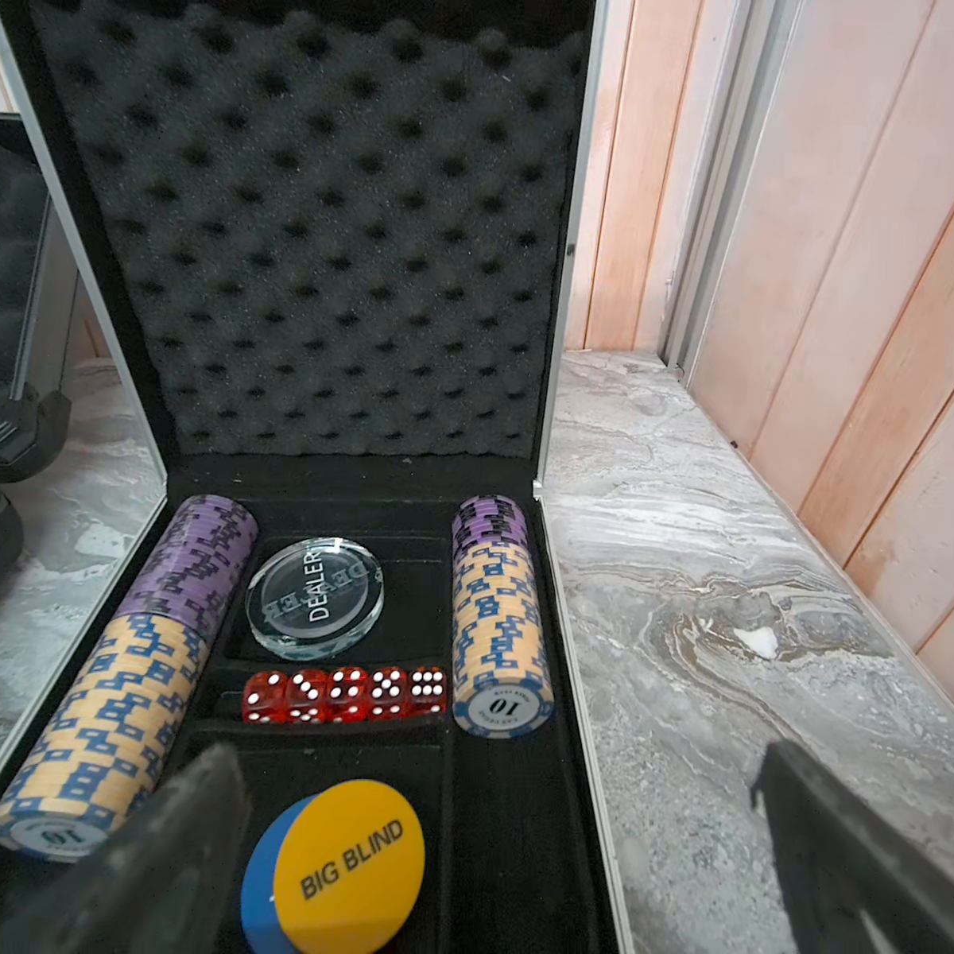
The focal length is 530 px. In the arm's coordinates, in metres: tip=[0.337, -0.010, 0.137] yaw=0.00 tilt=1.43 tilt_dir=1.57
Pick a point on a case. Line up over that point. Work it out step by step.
Case: pixel (312, 180)
Going straight down, the gripper lands: below the image
Gap right in the image ≈ -0.085 m
Gap up in the image ≈ 0.193 m
Image right, in the arm's axes = (cos(yaw), sin(yaw)) = (cos(0.00), sin(0.00)) = (1.000, 0.000)
Image up, in the arm's axes = (-sin(yaw), cos(yaw)) = (0.000, 1.000)
Move = gap right × image right + gap up × image up = -0.085 × (1.000, 0.000) + 0.193 × (0.000, 1.000) = (-0.085, 0.193) m
Goal = tip + move = (0.337, -0.010) + (-0.085, 0.193) = (0.252, 0.183) m
Distance to move = √((-0.085)² + 0.193²) = 0.211 m
Lined up before moving (within 0.02 m)? 0.211 ≥ 0.02, so no
